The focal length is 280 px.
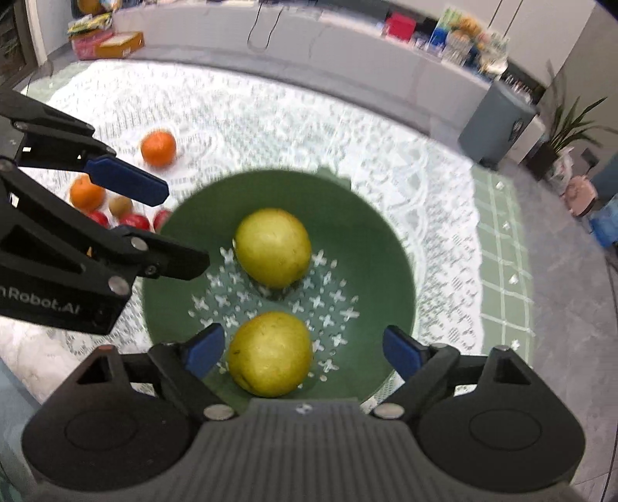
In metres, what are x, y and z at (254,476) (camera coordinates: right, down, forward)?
(-0.008, 0.034, 0.036)

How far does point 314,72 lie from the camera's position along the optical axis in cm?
130.8

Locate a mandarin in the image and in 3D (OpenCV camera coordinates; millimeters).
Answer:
[158,147], at (-172, -133, 293)

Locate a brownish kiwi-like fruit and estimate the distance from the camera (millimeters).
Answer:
(120, 205), 266 millimeters

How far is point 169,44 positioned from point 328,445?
2.073 m

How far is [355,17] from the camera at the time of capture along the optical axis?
3.868 ft

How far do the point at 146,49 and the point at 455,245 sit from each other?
2088mm

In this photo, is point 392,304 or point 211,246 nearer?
point 392,304

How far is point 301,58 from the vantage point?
4.140 ft

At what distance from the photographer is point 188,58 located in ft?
4.143

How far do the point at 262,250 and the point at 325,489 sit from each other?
206 millimetres

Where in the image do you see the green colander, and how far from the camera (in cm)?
[370, 231], 23.9 cm

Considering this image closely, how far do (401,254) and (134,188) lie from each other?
0.634 feet

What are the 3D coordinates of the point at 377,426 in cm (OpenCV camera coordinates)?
(1.4, 3.2, 4.8)

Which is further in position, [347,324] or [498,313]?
[498,313]

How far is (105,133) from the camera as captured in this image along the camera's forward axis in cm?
34.3

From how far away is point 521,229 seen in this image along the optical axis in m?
0.390

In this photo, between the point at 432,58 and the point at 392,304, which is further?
the point at 432,58

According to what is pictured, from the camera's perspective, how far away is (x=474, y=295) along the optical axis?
0.306m

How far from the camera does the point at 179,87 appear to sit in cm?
42.0
